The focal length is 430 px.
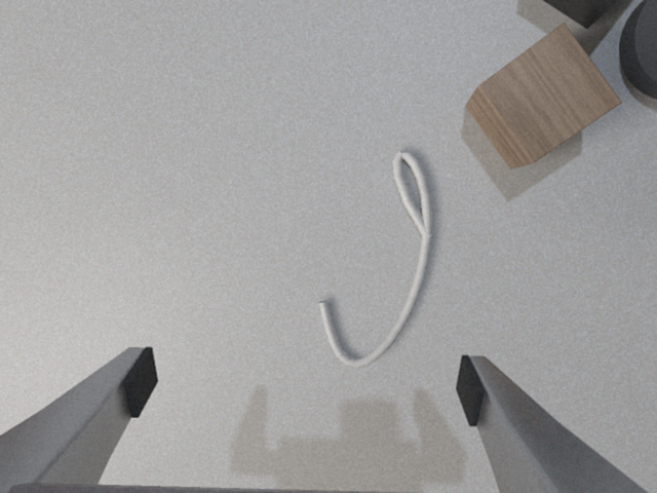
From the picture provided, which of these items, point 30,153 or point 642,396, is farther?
point 30,153

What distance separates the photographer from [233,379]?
0.343 meters

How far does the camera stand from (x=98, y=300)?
1.169 ft

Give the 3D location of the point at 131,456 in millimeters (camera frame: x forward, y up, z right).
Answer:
(367, -180, -169)

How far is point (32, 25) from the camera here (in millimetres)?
339

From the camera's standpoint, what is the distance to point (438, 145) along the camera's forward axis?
0.297 meters

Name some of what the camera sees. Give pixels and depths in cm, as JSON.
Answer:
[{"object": "cube", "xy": [541, 99], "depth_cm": 23.4}]

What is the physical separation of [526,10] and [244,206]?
0.234 metres

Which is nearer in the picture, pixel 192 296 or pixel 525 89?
pixel 525 89

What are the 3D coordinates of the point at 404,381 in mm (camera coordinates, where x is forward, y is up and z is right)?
(319, -101, 57)

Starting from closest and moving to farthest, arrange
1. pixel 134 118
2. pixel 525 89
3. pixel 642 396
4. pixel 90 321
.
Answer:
1. pixel 525 89
2. pixel 642 396
3. pixel 134 118
4. pixel 90 321

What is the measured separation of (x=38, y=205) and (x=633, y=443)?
0.488 metres

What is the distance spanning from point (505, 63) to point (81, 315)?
38.0 cm

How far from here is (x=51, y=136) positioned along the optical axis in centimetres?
34.7

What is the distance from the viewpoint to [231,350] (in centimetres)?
34.1

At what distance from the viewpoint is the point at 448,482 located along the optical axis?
322 mm

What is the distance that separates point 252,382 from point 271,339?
0.040 metres

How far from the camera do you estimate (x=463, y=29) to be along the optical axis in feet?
0.939
